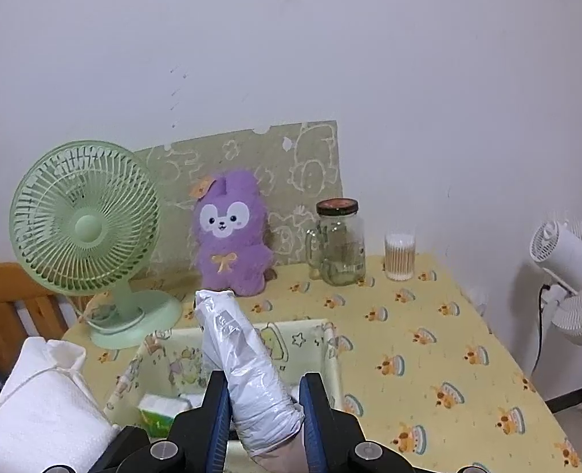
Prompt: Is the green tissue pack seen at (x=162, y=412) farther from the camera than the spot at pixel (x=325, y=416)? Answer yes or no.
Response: yes

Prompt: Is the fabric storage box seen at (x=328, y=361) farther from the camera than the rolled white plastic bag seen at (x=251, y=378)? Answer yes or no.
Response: yes

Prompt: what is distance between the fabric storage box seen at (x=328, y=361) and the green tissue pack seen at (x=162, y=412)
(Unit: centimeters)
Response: It's about 15.2 cm.

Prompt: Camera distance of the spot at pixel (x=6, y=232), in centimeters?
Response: I'd say 66.1 cm.

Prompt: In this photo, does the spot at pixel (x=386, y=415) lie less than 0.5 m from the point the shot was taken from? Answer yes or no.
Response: yes

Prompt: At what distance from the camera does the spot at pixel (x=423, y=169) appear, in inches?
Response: It's roughly 26.5 in from the lens.

